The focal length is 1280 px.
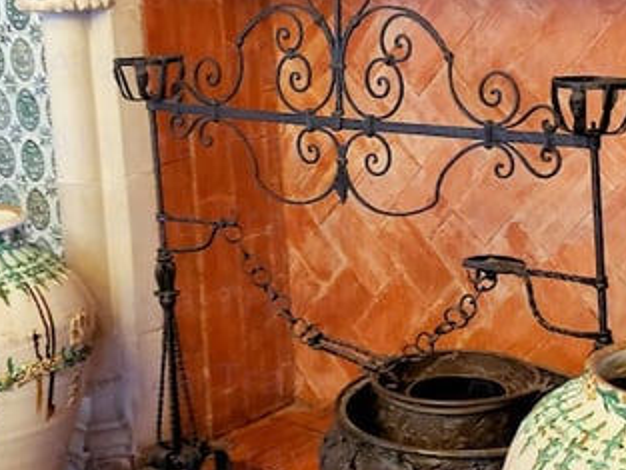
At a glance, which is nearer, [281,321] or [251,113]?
[251,113]

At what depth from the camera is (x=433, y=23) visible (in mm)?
2643

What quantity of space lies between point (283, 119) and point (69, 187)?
694 mm

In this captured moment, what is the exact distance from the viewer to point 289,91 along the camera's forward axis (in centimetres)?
295

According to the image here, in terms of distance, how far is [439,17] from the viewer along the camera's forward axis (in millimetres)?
2630

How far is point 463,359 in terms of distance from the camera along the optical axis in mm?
2466

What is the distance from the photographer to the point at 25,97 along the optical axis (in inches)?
117

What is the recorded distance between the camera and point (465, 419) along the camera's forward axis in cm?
220

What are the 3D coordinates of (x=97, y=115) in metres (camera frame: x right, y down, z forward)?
(-0.45, -0.25, 2.72)

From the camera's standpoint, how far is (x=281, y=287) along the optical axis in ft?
10.2

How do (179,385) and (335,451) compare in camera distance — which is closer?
(335,451)

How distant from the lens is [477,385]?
2.44m

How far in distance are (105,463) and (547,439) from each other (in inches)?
57.6

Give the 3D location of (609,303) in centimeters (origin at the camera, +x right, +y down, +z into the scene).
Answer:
(59, 14, 251)

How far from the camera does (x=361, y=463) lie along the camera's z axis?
7.40 feet

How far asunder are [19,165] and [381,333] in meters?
0.94

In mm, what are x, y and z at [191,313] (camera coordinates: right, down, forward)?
(-271, 174, 2896)

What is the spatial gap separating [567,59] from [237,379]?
114 cm

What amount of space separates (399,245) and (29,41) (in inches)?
37.7

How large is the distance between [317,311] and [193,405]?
14.5 inches

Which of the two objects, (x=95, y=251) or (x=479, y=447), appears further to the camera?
(x=95, y=251)
